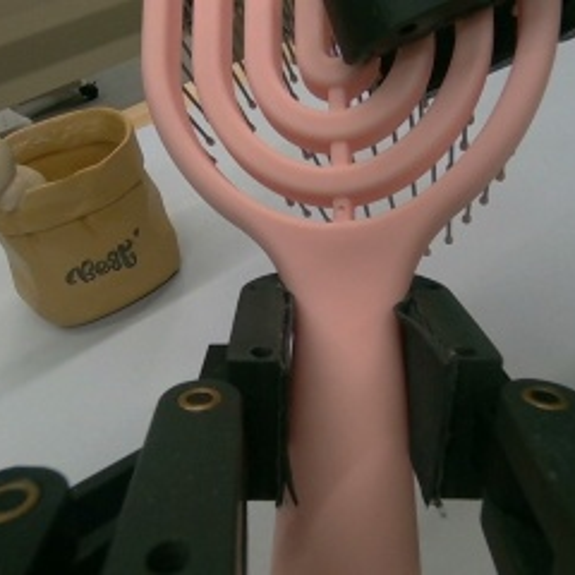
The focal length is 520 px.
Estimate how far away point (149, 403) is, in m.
0.221
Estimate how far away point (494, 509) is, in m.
0.072
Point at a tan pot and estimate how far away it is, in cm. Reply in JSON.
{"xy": [85, 235], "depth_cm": 22.6}
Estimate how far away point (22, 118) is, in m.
1.766
